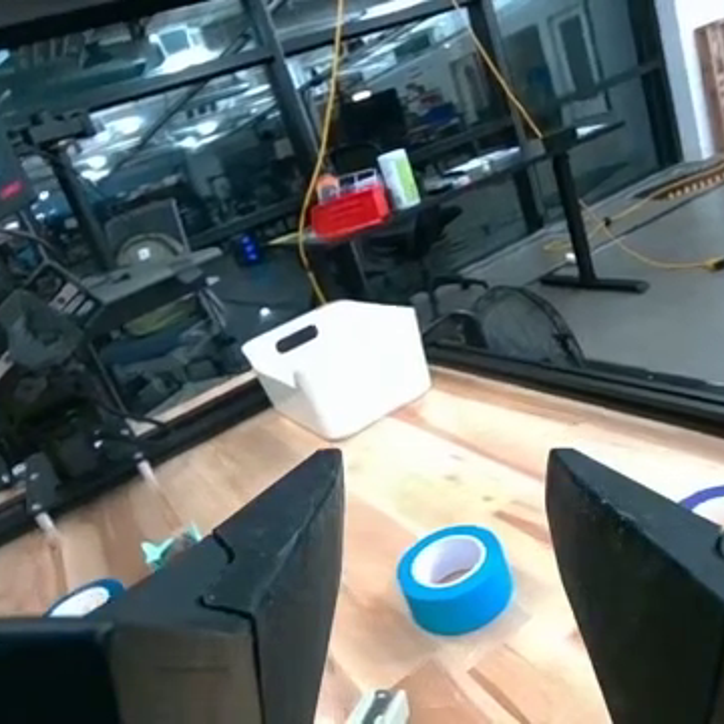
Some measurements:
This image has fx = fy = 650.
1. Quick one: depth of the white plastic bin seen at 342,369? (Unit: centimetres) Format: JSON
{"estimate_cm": 59.8}
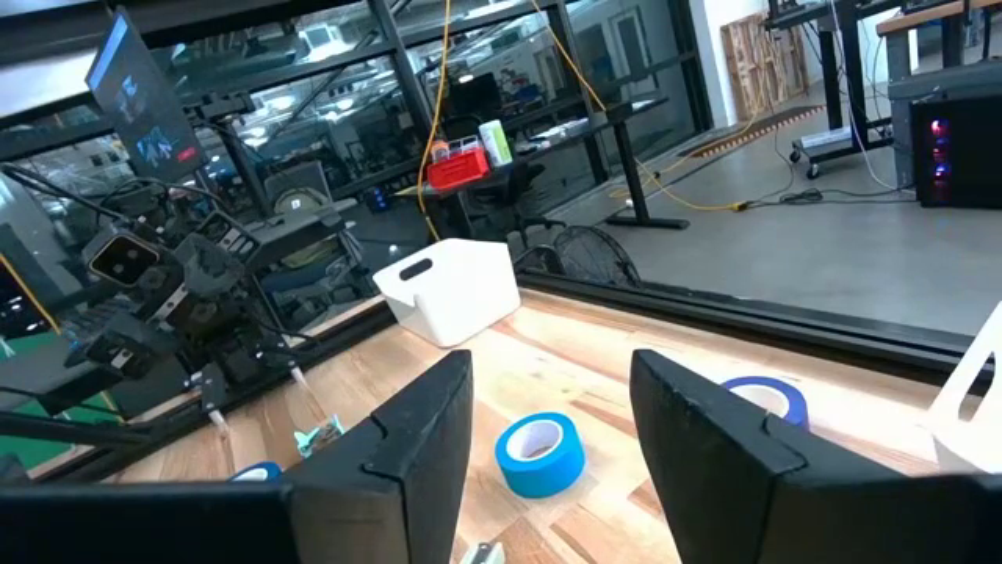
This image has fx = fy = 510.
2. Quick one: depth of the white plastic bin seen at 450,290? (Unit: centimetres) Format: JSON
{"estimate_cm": 59.5}
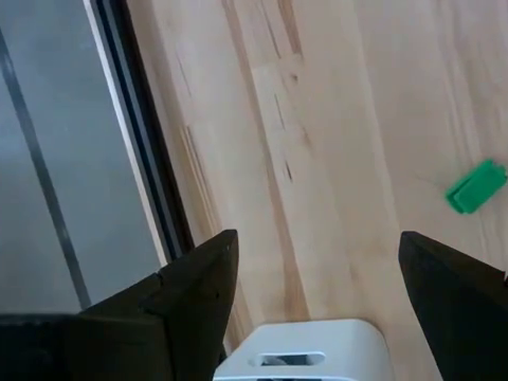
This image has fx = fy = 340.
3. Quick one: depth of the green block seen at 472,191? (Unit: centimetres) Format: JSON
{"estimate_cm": 22.0}
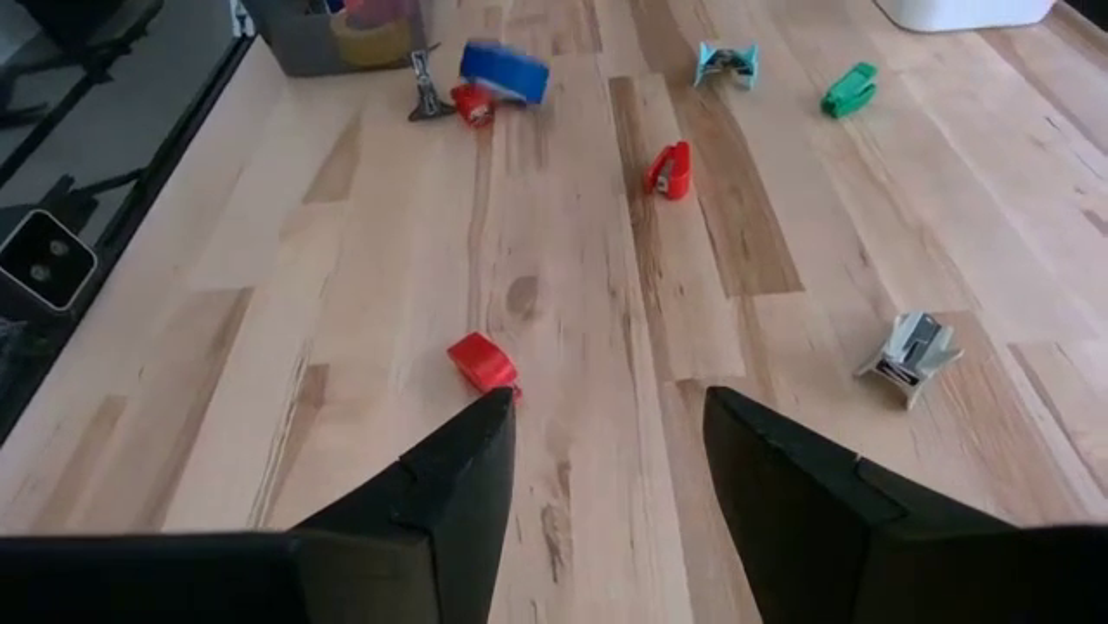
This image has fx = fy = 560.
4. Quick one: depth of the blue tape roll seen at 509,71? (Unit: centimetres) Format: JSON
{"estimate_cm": 40.1}
